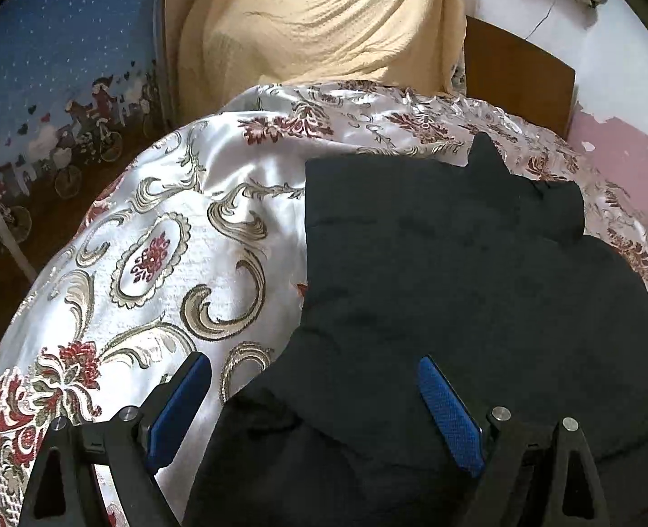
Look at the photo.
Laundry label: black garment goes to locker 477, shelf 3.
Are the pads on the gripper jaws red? No, they're blue.
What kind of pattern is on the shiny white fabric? Red flowers and gold swirls
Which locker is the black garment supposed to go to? The black garment goes to locker 477.
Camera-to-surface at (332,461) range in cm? 10.5 centimetres
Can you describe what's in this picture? A black garment lies on a shiny white patterned cover, with two black gripper jaws with blue pads in the foreground and a yellowish cloth behind.
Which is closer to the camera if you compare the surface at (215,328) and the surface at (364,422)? The surface at (364,422)
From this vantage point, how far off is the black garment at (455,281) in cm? 17.5 centimetres
